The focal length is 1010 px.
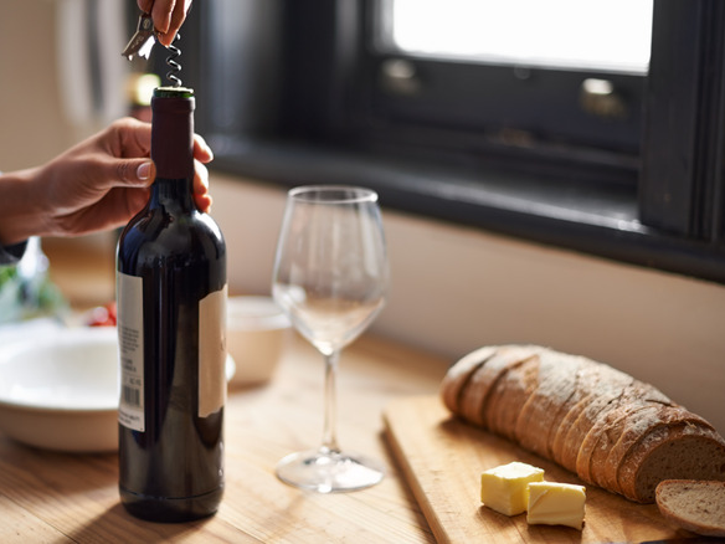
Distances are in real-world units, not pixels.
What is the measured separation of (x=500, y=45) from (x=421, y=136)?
0.66 ft

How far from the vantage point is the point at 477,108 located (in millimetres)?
1632

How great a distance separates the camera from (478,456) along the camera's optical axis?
101 centimetres

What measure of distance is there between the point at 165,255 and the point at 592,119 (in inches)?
33.6

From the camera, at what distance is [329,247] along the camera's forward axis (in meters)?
0.96

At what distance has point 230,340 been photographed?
125 cm

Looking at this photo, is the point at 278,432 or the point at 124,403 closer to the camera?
the point at 124,403

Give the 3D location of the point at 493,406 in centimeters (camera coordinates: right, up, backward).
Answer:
(13, -14, -104)

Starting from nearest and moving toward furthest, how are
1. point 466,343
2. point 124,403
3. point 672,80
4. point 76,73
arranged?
point 124,403 < point 672,80 < point 466,343 < point 76,73

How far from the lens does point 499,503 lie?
871 millimetres

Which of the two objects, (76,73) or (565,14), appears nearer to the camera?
(565,14)

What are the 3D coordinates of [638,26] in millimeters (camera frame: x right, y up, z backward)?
(380, 338, -1409)

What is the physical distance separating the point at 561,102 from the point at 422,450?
2.33 ft

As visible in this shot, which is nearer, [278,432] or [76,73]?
[278,432]

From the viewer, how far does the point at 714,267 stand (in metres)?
1.06

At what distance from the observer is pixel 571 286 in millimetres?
1248

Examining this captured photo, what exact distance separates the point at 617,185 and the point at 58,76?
51.7 inches

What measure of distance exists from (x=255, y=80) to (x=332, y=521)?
1.11 m

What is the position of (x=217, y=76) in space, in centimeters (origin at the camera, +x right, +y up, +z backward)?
(-25, 34, -177)

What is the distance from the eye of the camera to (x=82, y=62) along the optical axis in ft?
5.99

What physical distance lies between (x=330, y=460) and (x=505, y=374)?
200 millimetres

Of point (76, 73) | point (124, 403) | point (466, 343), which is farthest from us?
point (76, 73)

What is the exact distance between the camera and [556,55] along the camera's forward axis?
1.53 m
